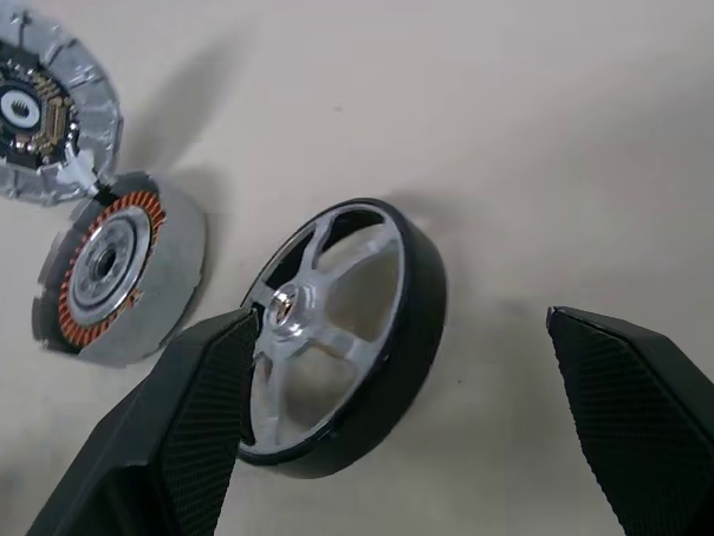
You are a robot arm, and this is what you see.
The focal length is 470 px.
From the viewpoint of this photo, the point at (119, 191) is 23.2 cm away.
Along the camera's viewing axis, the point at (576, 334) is 9.1 cm out.
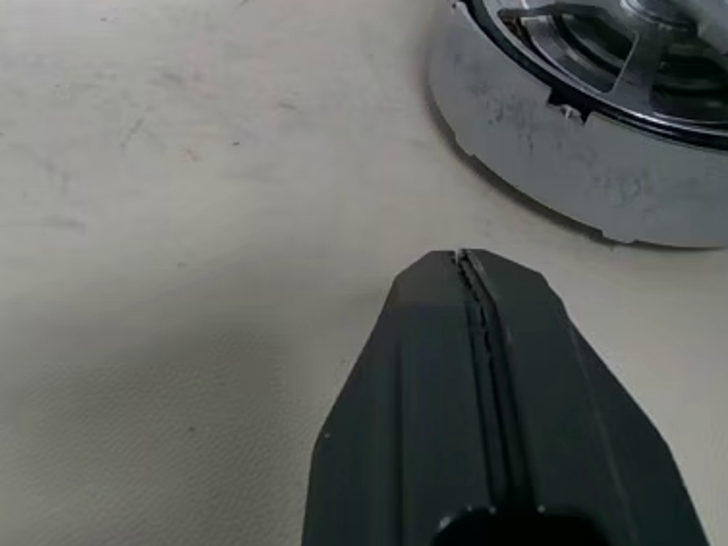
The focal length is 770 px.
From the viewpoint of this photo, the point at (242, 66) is 17.4 cm away.
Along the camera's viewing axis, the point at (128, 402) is 12.1 cm out.
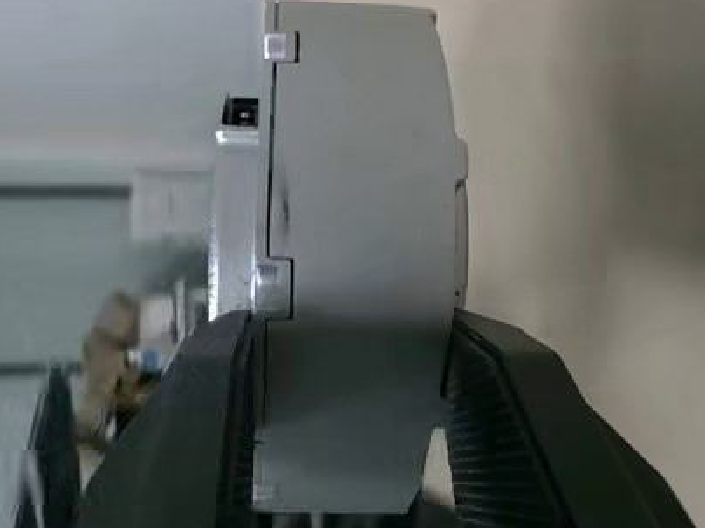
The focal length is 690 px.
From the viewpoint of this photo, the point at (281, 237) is 9.1 cm away.
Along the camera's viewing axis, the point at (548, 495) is 6.6 cm out.
